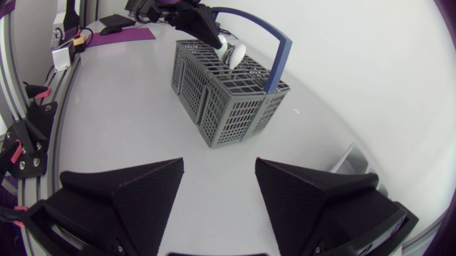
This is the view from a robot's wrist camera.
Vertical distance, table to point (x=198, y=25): 17.7 cm
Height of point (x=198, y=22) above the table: 18.3 cm
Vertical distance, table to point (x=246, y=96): 11.4 cm
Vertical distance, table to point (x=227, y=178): 0.0 cm
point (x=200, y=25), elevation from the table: 17.8 cm
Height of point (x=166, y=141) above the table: 0.0 cm
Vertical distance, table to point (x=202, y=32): 16.7 cm
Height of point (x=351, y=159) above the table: 2.4 cm
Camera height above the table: 22.6 cm
